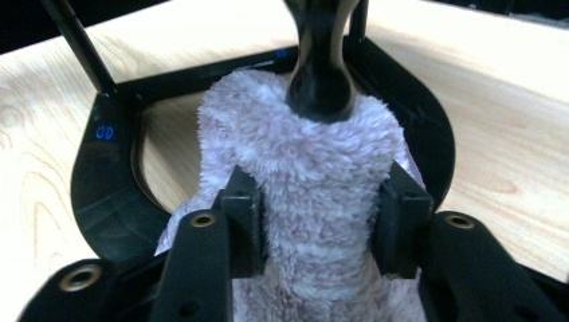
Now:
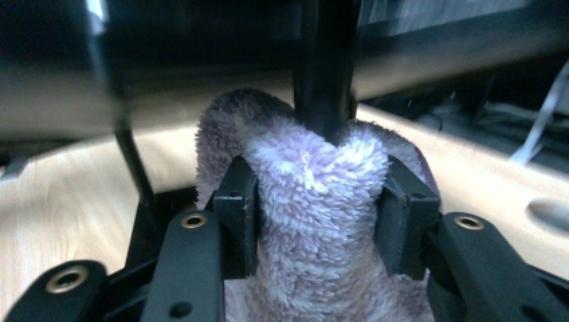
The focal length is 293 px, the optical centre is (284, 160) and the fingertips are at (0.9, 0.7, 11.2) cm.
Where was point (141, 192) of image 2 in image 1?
[98, 82]
